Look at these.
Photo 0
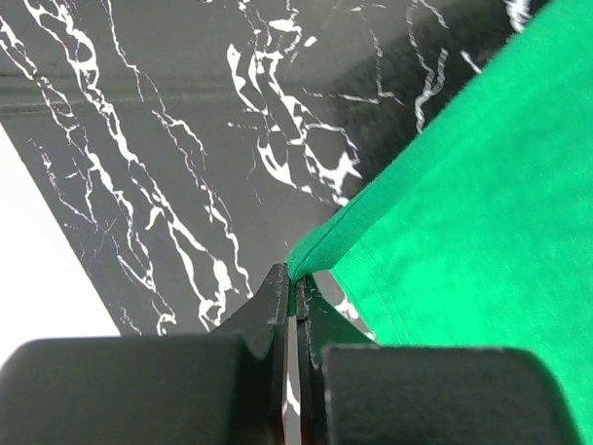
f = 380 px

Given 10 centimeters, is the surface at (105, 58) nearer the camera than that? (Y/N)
N.
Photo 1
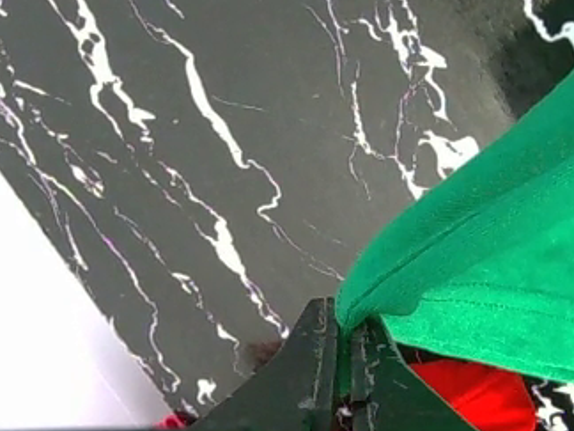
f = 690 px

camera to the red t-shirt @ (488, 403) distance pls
24.6 centimeters.
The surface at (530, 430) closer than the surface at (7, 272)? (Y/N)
Y.
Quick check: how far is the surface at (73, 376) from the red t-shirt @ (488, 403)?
28.0 centimeters.
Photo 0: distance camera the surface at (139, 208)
27.0 centimeters.
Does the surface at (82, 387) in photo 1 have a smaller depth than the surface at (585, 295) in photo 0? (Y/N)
N.
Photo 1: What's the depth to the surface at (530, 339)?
25.1 centimeters.
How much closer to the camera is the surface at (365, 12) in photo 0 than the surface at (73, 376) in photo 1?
26.7 centimeters.
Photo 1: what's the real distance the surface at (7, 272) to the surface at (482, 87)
30.7 centimeters.
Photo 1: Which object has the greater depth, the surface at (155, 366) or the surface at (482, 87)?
The surface at (155, 366).
